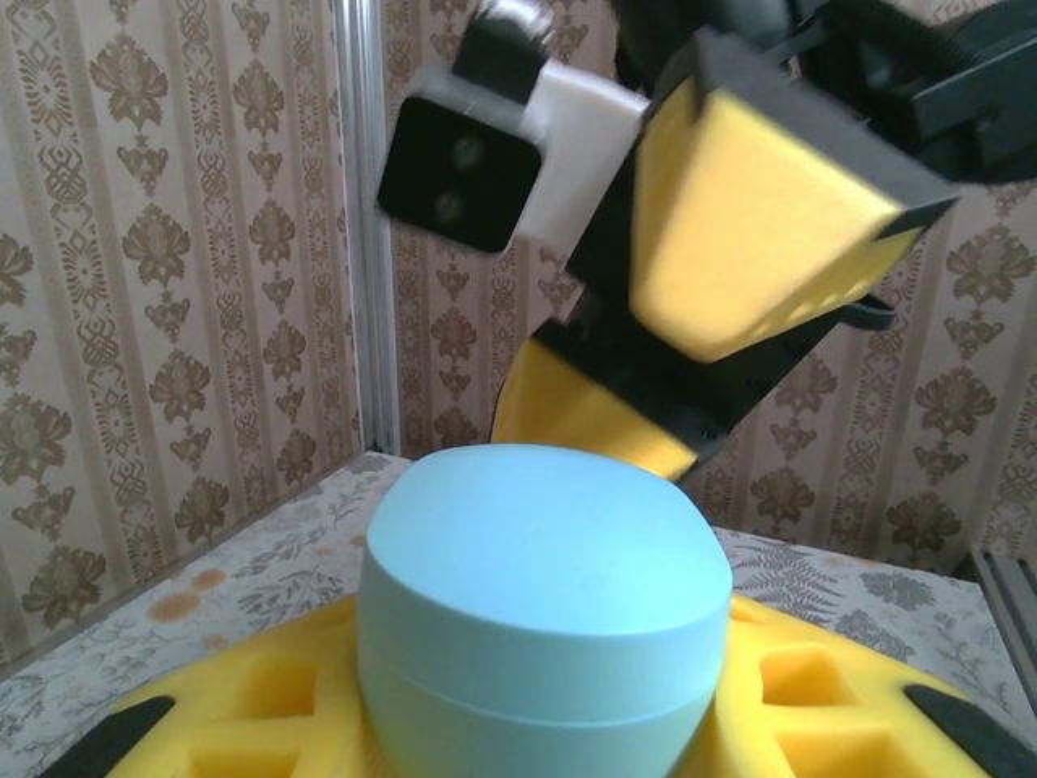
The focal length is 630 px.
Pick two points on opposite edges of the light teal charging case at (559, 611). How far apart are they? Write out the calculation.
True size ≈ 3.4 cm
Edge pixels: (358, 611), (728, 611)
Size in the image = 728 − 358 = 370 px
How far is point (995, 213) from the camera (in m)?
0.561
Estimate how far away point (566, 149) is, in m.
0.182
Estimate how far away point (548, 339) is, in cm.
18.0
